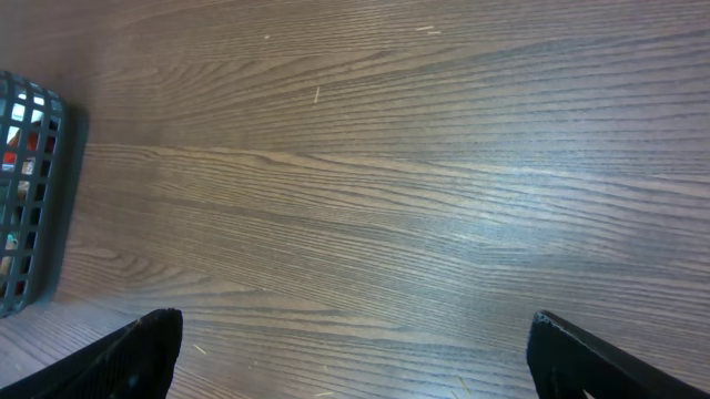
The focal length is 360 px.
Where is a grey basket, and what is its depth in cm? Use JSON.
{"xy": [33, 109], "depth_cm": 52.2}
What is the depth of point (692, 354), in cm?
26.4
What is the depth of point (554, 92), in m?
0.323
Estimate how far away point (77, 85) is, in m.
0.627
